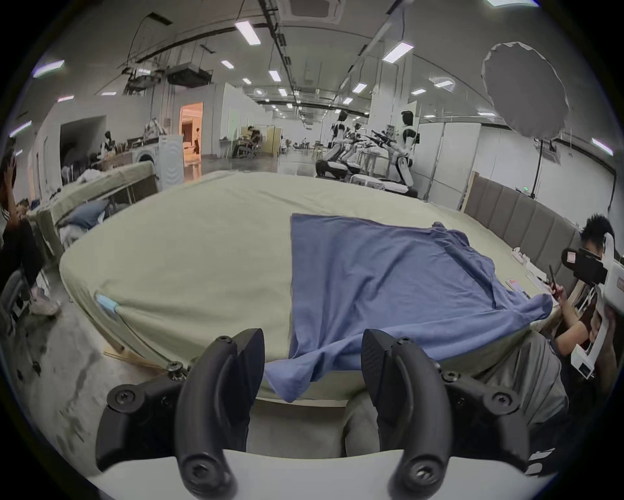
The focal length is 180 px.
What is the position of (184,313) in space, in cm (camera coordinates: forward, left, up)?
(19.1, 16.4, -8.0)

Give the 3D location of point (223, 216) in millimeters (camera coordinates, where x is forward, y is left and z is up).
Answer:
(455, 237, 93)

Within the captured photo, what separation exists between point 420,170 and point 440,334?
436.2 cm

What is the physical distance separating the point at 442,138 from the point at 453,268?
149.40 inches

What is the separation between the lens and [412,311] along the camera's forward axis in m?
0.237

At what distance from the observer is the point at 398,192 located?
8.156ft

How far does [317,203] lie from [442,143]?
12.128 ft

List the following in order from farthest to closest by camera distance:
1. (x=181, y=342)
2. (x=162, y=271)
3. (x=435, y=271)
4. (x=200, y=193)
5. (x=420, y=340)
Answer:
(x=200, y=193)
(x=435, y=271)
(x=162, y=271)
(x=420, y=340)
(x=181, y=342)

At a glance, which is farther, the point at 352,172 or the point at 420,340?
the point at 352,172

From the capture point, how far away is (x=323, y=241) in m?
0.384

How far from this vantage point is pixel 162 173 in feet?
5.629

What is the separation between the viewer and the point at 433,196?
304.2 cm

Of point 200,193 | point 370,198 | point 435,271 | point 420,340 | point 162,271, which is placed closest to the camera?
point 420,340

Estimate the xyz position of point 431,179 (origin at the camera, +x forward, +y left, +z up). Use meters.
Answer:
(3.065, -2.409, 1.453)

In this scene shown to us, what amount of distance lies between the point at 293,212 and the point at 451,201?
322.6 cm

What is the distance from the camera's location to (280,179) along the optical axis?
95.9 centimetres

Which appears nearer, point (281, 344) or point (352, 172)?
point (281, 344)

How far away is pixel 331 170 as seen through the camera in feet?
12.231

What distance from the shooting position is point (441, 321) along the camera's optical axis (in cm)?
21.7

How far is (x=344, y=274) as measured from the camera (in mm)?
293

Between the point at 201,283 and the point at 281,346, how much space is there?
0.155 m

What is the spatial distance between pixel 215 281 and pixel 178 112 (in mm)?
8677

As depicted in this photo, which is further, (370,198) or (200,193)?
(370,198)
